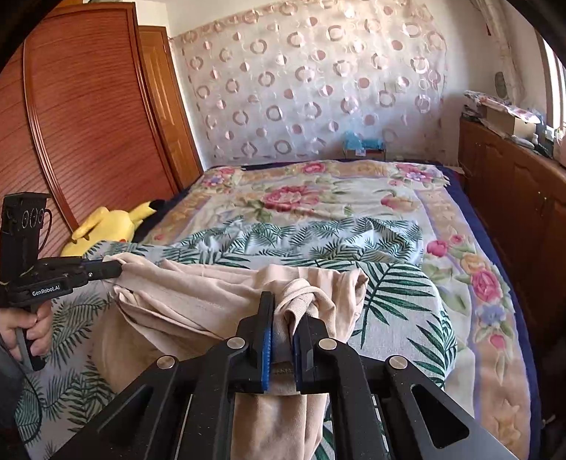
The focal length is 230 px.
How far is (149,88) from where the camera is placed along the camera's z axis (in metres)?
0.958

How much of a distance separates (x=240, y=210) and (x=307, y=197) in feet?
0.964

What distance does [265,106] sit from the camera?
67.97 inches

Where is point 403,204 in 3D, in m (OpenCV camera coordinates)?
(0.472, -0.106, 0.815)

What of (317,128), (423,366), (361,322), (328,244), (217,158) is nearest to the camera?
(423,366)

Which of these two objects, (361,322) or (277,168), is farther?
(277,168)

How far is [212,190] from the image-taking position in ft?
4.024

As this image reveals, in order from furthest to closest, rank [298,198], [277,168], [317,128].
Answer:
[317,128] > [277,168] > [298,198]

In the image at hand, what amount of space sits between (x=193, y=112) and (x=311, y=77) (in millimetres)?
1128

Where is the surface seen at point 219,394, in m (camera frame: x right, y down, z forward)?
(-0.018, 0.047, 0.052)

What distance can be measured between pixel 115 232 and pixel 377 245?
0.903 m

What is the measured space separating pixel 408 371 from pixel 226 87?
212.9cm

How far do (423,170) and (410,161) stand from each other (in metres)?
0.539

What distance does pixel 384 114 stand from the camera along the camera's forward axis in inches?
58.28

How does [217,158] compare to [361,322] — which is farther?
[217,158]

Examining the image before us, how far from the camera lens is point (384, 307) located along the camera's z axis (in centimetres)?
20.8

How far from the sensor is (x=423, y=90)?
4.032 feet

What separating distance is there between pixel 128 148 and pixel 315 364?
49.51 inches

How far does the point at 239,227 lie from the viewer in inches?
33.48

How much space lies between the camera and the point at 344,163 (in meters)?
1.199

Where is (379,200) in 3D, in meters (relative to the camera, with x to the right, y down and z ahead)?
(0.385, -0.121, 0.865)

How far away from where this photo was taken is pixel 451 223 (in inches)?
26.25
